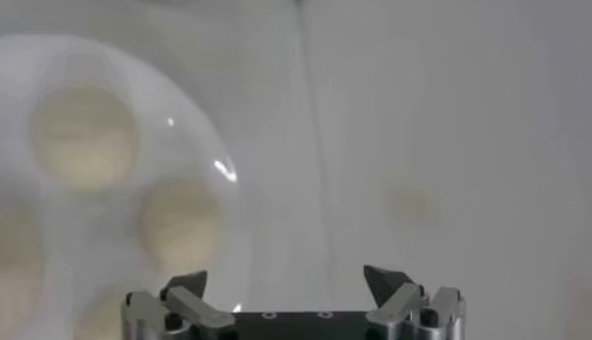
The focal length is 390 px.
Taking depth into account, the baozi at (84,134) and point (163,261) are 12.9 cm apart.
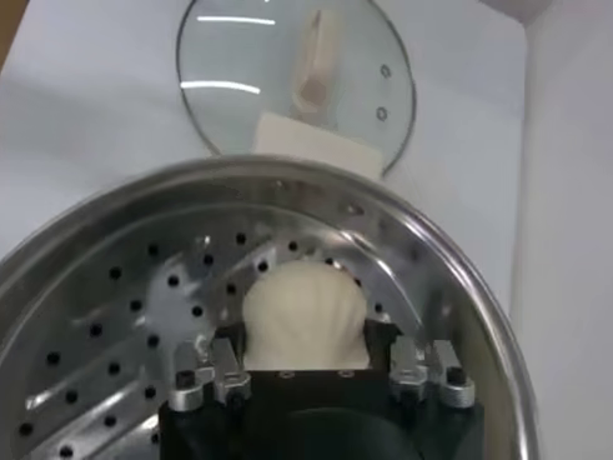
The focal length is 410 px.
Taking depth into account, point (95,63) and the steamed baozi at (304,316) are 34.9 cm apart.
